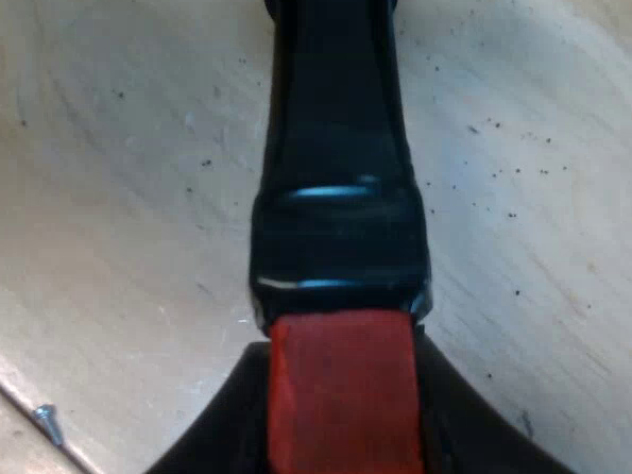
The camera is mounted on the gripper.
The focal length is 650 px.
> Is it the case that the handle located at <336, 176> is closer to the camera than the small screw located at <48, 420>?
Yes.
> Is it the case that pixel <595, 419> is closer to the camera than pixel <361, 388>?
No.
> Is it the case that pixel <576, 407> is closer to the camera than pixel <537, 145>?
Yes.
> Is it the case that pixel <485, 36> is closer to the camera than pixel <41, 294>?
No.
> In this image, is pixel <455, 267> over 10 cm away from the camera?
Yes.
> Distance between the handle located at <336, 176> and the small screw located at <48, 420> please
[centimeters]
About 15.0 cm.
